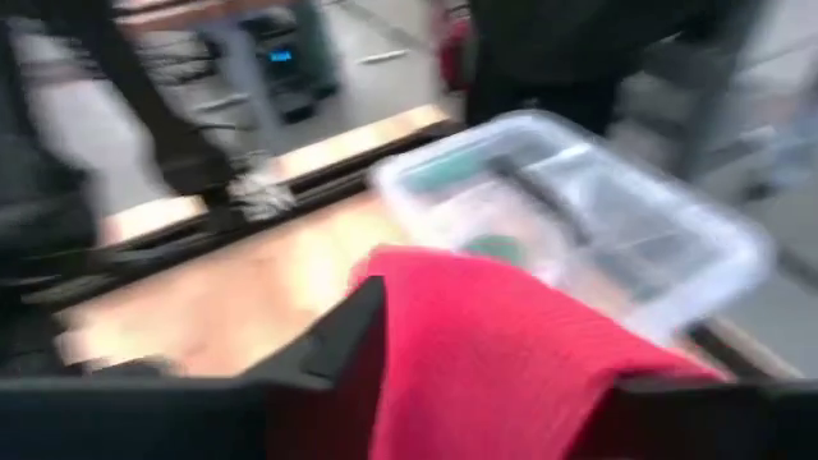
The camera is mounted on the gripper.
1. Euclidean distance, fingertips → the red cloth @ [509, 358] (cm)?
Approx. 2.8cm.
